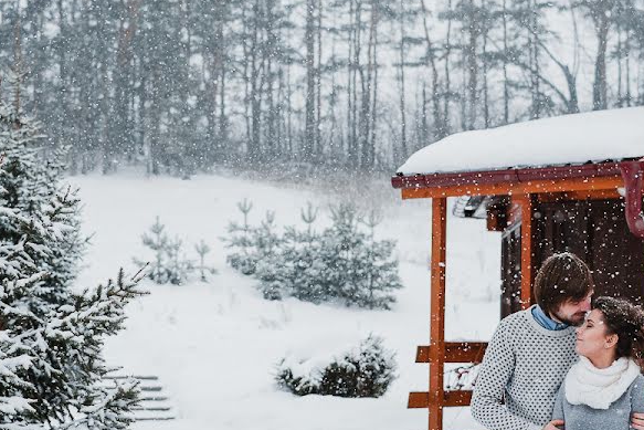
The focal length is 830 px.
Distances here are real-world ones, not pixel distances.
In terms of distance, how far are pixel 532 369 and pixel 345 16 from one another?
35628mm

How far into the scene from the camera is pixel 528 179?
821cm

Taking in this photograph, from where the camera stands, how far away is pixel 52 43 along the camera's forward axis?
114ft

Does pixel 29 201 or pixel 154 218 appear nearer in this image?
pixel 29 201

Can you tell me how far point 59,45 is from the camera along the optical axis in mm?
34897

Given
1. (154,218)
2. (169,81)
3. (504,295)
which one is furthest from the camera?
(169,81)

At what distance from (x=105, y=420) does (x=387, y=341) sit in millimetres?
14933

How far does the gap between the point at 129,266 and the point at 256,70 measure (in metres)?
16.7

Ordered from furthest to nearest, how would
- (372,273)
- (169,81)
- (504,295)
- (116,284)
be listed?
1. (169,81)
2. (372,273)
3. (504,295)
4. (116,284)

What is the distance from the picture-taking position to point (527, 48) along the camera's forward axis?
35.4m

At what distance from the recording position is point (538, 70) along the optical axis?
114 ft

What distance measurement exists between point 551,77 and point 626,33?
3709 millimetres

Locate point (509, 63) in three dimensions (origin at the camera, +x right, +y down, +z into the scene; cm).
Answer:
(800, -645, 3516)

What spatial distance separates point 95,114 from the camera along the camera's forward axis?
34.2 m

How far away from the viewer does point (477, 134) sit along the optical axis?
970 cm

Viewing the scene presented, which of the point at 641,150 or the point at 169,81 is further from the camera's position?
the point at 169,81

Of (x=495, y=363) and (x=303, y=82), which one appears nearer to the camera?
(x=495, y=363)

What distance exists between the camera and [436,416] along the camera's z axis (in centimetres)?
879

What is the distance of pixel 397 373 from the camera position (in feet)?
54.6

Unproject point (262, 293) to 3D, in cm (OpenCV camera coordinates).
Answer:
(-150, 198, 2124)

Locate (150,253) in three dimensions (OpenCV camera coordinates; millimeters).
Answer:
(-4799, 1089, 23837)

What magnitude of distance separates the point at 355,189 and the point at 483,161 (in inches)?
983

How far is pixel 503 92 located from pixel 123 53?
54.1 ft
